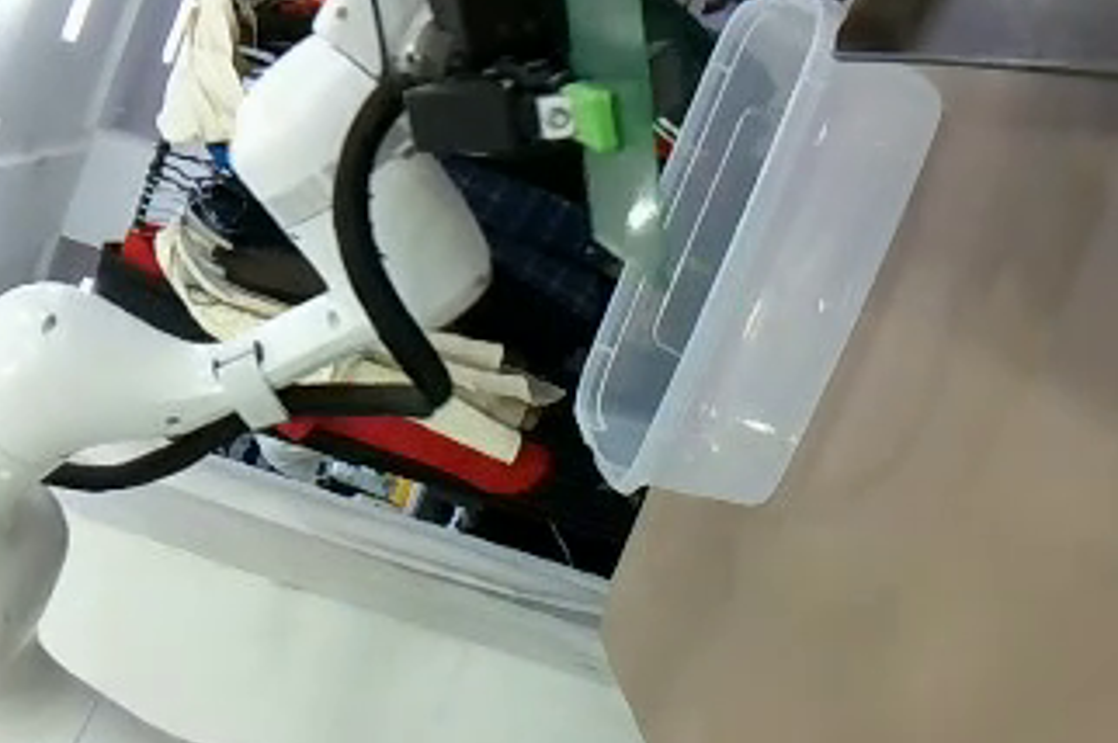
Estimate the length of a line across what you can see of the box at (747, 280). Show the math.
Actual size ≈ 27.3 cm
Edges: (662, 486), (839, 59)
Size in pixels = √((839 - 662)² + (486 - 59)²) = 462 px
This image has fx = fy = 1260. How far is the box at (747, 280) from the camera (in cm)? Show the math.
Distance = focal length × actual size / size in pixels = 1260 × 27.3 / 462 = 74.5 cm
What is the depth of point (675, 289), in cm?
89.0
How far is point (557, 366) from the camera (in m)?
2.122
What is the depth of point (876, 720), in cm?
59.4
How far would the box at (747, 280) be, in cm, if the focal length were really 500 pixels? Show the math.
Distance = focal length × actual size / size in pixels = 500 × 27.3 / 462 = 29.5 cm
